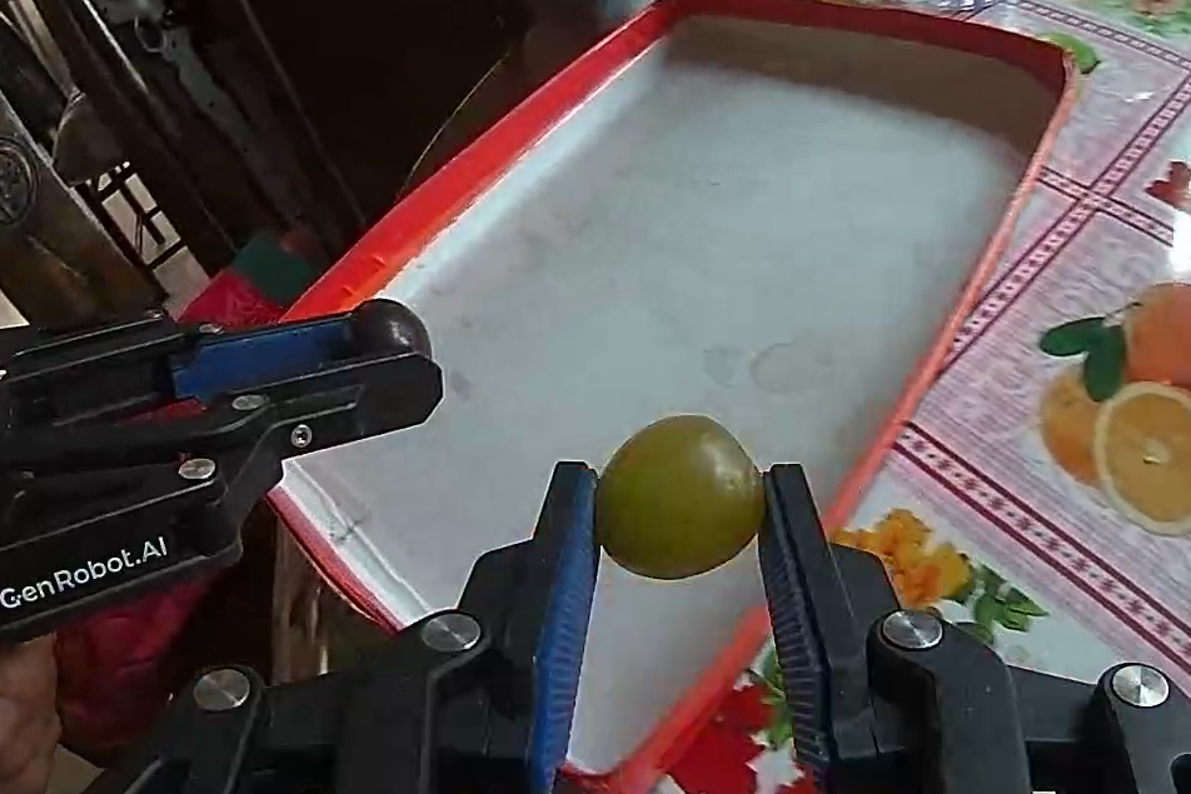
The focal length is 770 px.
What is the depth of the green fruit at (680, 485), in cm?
12.1
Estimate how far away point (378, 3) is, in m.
1.097
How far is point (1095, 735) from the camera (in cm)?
6.1
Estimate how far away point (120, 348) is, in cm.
15.6
